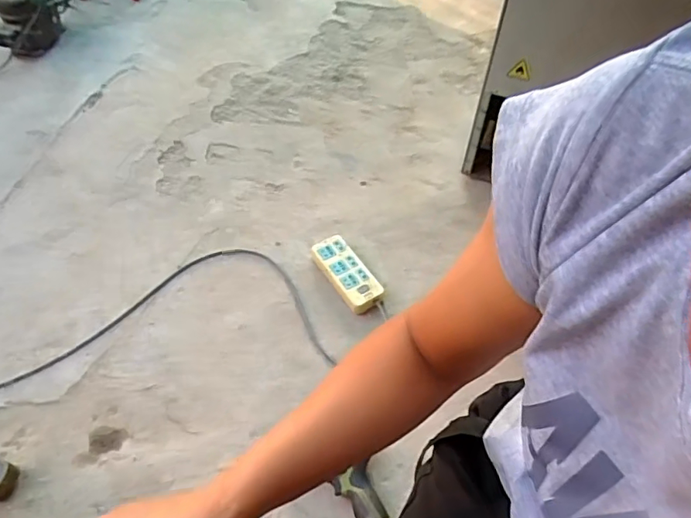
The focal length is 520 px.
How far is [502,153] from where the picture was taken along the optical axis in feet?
0.957

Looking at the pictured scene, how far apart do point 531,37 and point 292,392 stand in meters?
0.816

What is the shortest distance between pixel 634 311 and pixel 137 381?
950 mm

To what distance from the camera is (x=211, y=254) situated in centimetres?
117.8

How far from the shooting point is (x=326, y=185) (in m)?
1.304

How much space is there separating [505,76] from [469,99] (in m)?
0.432

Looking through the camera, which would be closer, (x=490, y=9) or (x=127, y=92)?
(x=127, y=92)

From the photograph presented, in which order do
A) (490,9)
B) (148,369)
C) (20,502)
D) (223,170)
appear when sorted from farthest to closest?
(490,9) > (223,170) > (148,369) > (20,502)

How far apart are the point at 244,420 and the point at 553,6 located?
3.074 ft

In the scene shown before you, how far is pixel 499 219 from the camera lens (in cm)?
29.8

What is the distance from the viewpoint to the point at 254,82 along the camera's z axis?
1.557 metres

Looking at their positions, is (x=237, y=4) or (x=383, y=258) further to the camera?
(x=237, y=4)

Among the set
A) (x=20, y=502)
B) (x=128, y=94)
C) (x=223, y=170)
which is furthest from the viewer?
(x=128, y=94)

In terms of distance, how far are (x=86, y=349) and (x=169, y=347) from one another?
158mm

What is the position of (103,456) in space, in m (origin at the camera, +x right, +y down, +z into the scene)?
(-0.429, 0.350, 0.907)

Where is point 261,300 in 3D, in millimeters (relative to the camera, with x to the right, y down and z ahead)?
(-180, 90, 1111)

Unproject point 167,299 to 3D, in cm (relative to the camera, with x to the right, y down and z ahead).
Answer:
(-37.9, 8.7, 110.2)

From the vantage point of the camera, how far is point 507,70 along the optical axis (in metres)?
1.051

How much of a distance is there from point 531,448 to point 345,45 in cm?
159.1

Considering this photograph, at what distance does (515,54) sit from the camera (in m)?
1.020

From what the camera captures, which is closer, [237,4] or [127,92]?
[127,92]

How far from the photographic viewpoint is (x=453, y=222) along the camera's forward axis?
4.126 feet

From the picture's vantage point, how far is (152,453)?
907mm
